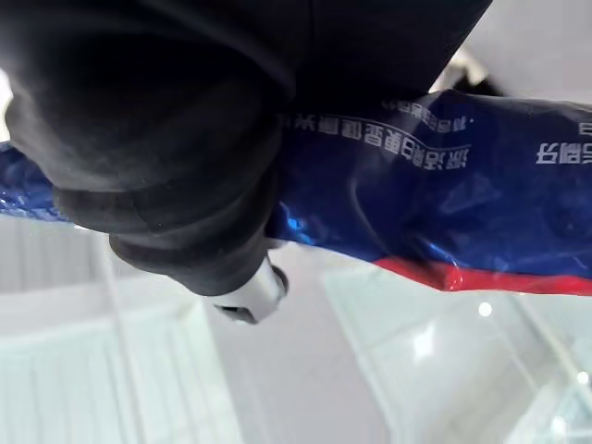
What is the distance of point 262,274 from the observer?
10.8 cm

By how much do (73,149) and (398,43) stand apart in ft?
0.260

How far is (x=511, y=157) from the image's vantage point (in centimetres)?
8.6

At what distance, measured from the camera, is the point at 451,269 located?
8.7cm

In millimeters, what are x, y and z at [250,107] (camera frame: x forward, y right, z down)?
(64, -9, -28)

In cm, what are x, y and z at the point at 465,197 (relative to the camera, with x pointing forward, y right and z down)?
(8.6, 5.4, -1.1)

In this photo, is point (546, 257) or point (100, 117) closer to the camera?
point (100, 117)

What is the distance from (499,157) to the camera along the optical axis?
0.086m

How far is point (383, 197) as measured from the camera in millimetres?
87

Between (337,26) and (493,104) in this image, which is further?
(493,104)

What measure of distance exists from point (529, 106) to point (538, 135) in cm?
1.4

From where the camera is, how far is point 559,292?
0.285 ft

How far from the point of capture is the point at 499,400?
537 mm

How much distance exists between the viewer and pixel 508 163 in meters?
0.086

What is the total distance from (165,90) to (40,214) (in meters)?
0.123

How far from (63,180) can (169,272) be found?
3.6 centimetres

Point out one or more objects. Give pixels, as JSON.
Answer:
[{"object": "tube", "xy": [443, 212]}]

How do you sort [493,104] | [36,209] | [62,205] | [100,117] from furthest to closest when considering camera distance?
1. [36,209]
2. [493,104]
3. [62,205]
4. [100,117]
